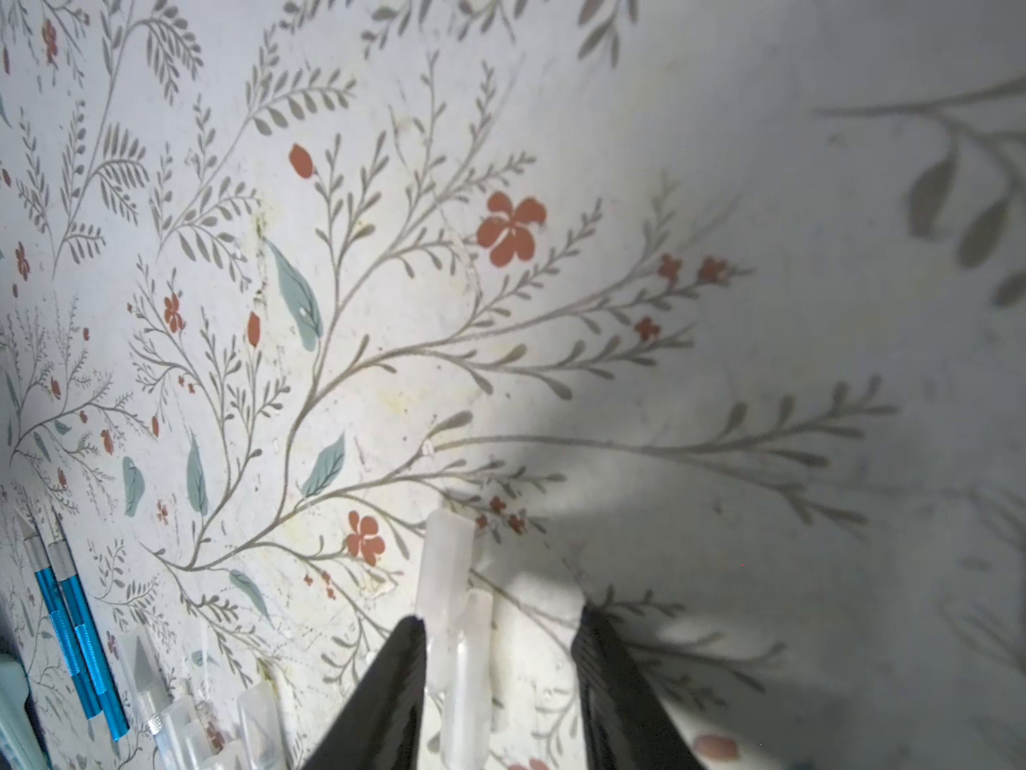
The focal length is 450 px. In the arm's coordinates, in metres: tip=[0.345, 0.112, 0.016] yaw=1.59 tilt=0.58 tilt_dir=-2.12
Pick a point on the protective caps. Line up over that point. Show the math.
Protective caps: pixel (442, 570)
Going straight down, the gripper lands at: (529, 617)
Offset right in the image ≈ -0.021 m
Offset up in the image ≈ 0.008 m
Image right, in the arm's axes = (cos(yaw), sin(yaw)) = (cos(1.59), sin(1.59)) = (-0.019, 1.000)
Image up, in the arm's axes = (-sin(yaw), cos(yaw)) = (-1.000, -0.019)
Move = offset right * image right + offset up * image up = -0.021 * (-0.019, 1.000) + 0.008 * (-1.000, -0.019) = (-0.008, -0.021) m
Target = tip + move = (0.345, 0.112) + (-0.008, -0.021) = (0.337, 0.091) m
Distance to move = sqrt((-0.008)^2 + (-0.021)^2) = 0.022 m
Lined up before moving (within 0.02 m)? 0.022 >= 0.02, so no
